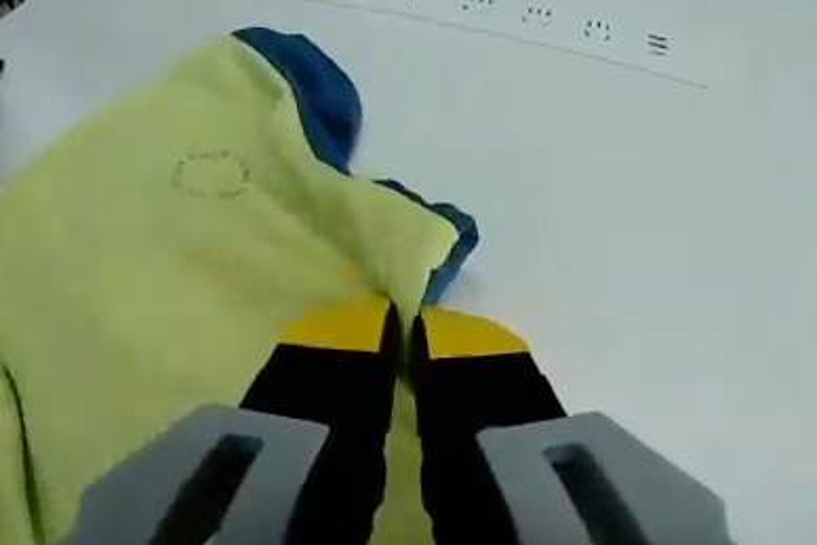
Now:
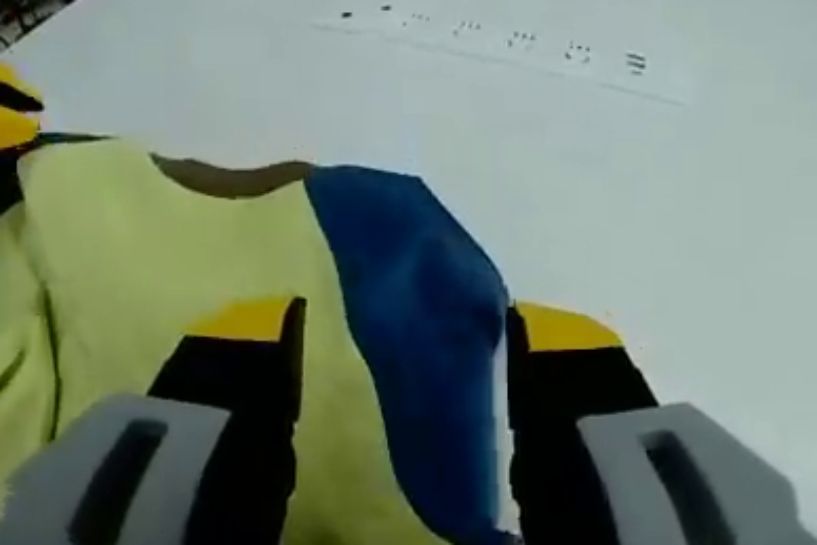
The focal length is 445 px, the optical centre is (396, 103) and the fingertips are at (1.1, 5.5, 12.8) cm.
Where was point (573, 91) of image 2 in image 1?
[588, 69]
